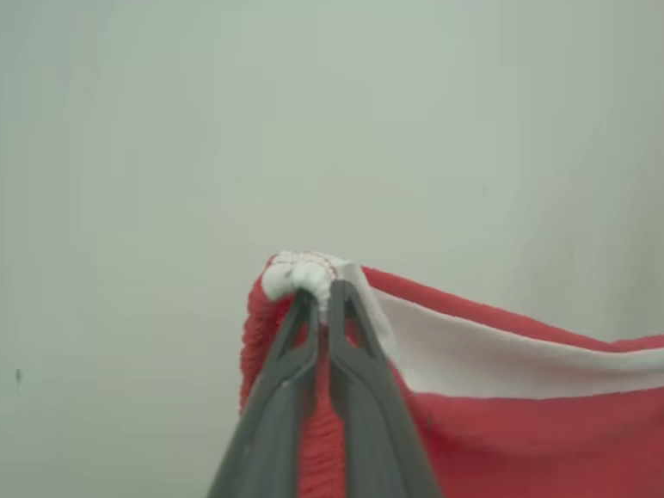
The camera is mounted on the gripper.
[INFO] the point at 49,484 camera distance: 12.9 inches
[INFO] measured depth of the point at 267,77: 17.2 inches
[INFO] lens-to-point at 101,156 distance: 13.1 inches
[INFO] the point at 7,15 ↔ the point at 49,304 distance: 8.7 inches
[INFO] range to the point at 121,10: 13.9 inches
